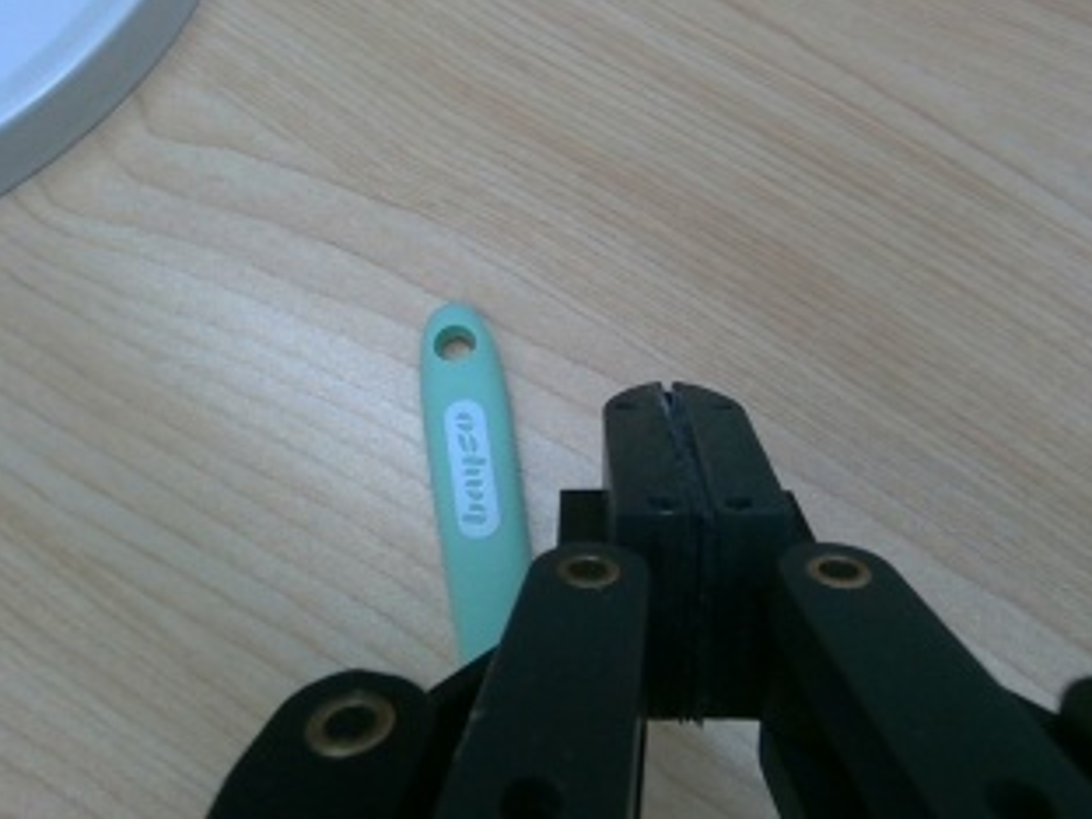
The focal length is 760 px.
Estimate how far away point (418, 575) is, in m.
0.125
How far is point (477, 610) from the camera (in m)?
0.120
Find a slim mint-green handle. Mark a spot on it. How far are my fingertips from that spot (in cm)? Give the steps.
Where the fingertips would meet: pixel (660, 457), depth ≈ 11.2 cm
Slim mint-green handle: pixel (470, 481), depth ≈ 12.7 cm
Forward = object depth − fingertip depth = 12.7 − 11.2 = 1.5 cm
Right of the fingertips ≈ -3.0 cm
Down from the fingertips ≈ 0.5 cm
Straight-line distance = √(forward² + right² + down²) = √(1.5² + (-3.0)² + 0.5²) = 3.4 cm
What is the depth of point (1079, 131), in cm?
16.2
